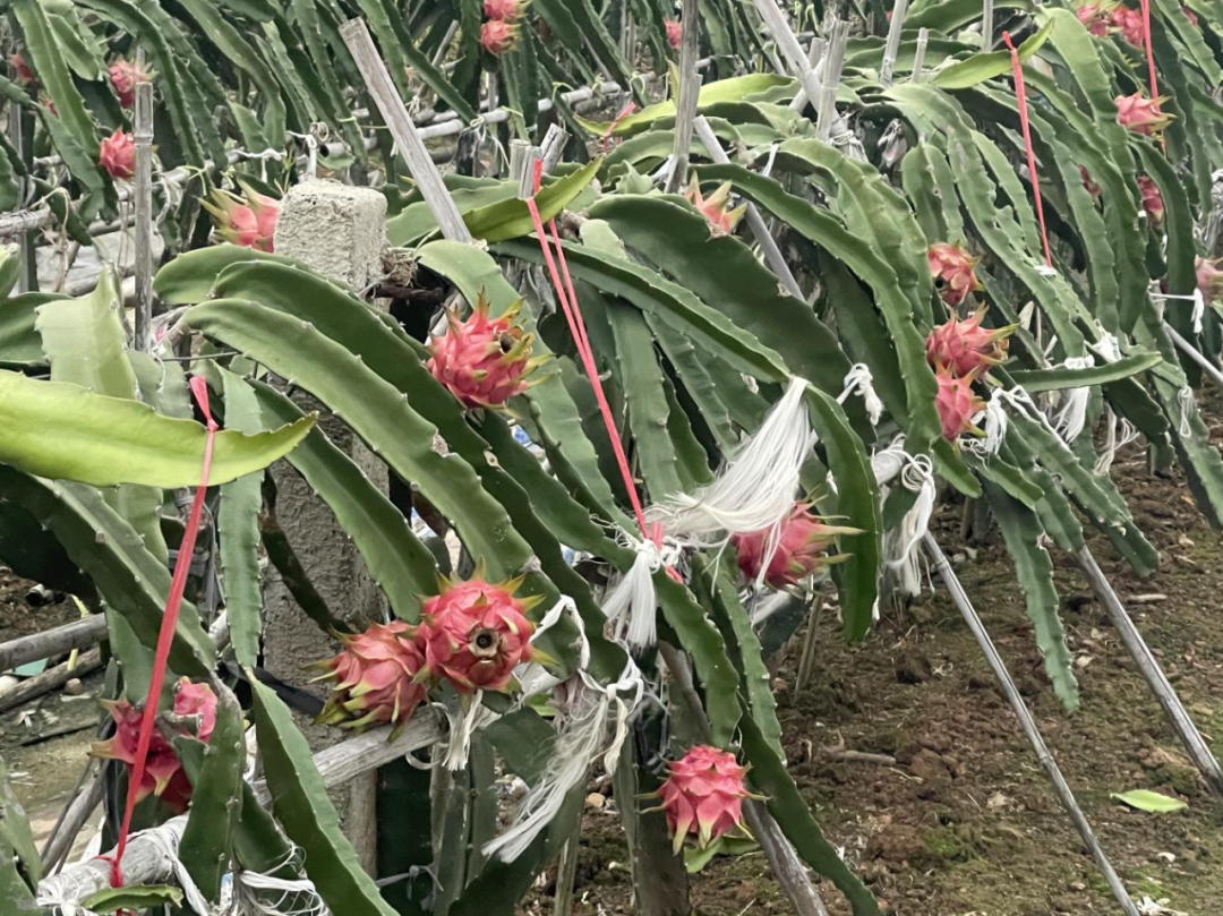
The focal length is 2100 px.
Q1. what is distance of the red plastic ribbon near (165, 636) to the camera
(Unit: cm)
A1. 202.1 cm

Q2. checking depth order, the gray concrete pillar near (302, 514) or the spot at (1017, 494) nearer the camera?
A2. the gray concrete pillar near (302, 514)

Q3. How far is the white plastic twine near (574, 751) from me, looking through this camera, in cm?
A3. 242.6 cm

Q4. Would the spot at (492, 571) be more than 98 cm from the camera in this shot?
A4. yes

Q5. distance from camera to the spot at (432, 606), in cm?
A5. 221.0 cm

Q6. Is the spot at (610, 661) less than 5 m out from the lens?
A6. yes

